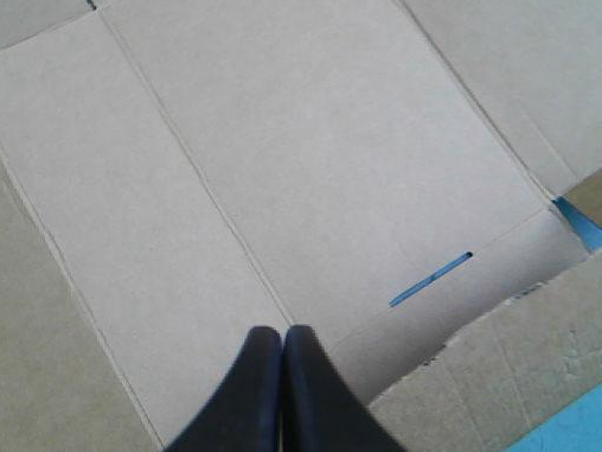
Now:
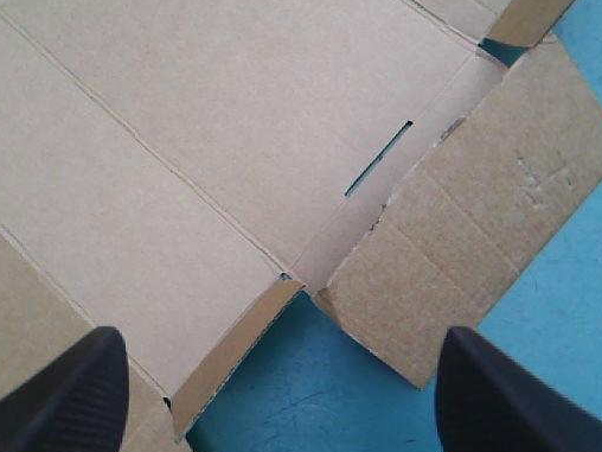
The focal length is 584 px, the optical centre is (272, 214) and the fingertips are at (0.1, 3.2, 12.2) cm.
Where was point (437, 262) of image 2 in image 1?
[469, 406]
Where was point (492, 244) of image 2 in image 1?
[520, 401]
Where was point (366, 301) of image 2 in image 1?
[396, 428]
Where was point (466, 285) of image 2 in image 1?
[484, 431]
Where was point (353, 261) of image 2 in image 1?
[399, 389]
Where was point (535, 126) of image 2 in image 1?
[595, 306]
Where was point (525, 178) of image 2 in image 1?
[570, 349]
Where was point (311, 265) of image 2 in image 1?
[338, 361]
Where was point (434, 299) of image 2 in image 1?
[453, 438]
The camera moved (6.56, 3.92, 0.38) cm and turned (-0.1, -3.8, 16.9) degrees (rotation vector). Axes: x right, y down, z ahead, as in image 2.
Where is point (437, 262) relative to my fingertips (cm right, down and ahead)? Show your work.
In image 1: (469, 406)
Lens distortion: small
Corrected for the turn = (469, 406) rotated by (0.1, 3.8, -16.9) degrees = (562, 337)
Parallax in x = 562 - 437 = 125 px
Pixels from centre = 562 - 272 = 290 px
Depth = (focal length · move right - pixels from centre · move ahead) / parallax = (584 · 6.56 - 290 · 0.38) / 125 = (3831.04 - 110.2) / 125 = 3720.84 / 125 = 29.8 cm
Right of the camera = (x - centre x) · depth / focal length = (437 - 272) · 29.8 / 584 = 8.4 cm
Down from the camera = (y - centre y) · depth / focal length = (262 - 214) · 29.8 / 584 = 2.4 cm
From the fingertips = (right, down, depth) - fingertips = (8.4, 2.4, 29.8) - (0.1, 3.2, 12.2) = (8.3, -0.8, 17.6) cm
If I closed now, would that point be between the fingertips? no
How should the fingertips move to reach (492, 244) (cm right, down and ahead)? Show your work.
In image 1: (520, 401)
Lens distortion: small
Corrected for the turn = (520, 401) rotated by (0.1, 3.8, -16.9) degrees = (612, 318)
Parallax in x = 612 - 492 = 120 px
Pixels from centre = 612 - 272 = 340 px
Depth = (focal length · move right - pixels from centre · move ahead) / parallax = (584 · 6.56 - 340 · 0.38) / 120 = (3831.04 - 129.2) / 120 = 3701.84 / 120 = 30.8 cm
Right of the camera = (x - centre x) · depth / focal length = (492 - 272) · 30.8 / 584 = 11.6 cm
Down from the camera = (y - centre y) · depth / focal length = (244 - 214) · 30.8 / 584 = 1.6 cm
From the fingertips = (right, down, depth) - fingertips = (11.6, 1.6, 30.8) - (0.1, 3.2, 12.2) = (11.5, -1.6, 18.6) cm
If I closed now, would that point be between the fingertips? no
